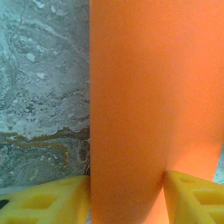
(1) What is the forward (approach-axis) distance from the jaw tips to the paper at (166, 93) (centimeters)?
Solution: About 0.8 centimeters along the axis.
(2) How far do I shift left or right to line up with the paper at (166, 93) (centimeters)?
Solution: Approximately 1.8 centimeters right.
